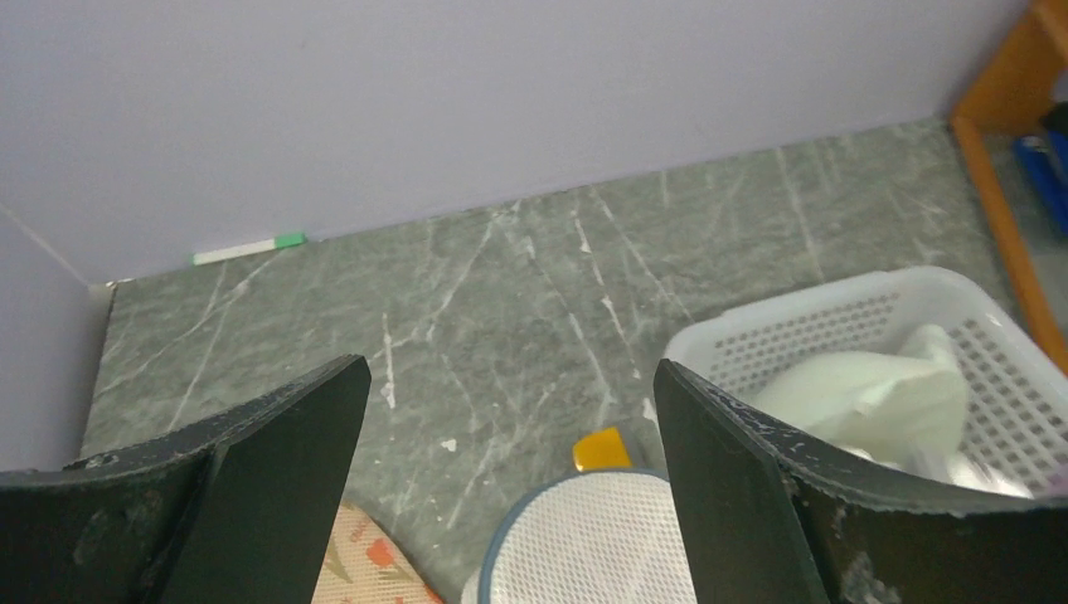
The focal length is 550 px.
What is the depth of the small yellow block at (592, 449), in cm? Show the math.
Real size ≈ 4.3 cm
Opposite edges: (573, 451), (625, 446)
Size in pixels = √((625 - 573)² + (451 - 446)²) = 52 px
Distance = focal length · real size / size in pixels = 550 · 4.3 / 52 = 45.5 cm
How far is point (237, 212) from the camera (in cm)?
56.4
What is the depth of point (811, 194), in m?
0.620
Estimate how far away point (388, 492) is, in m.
0.452
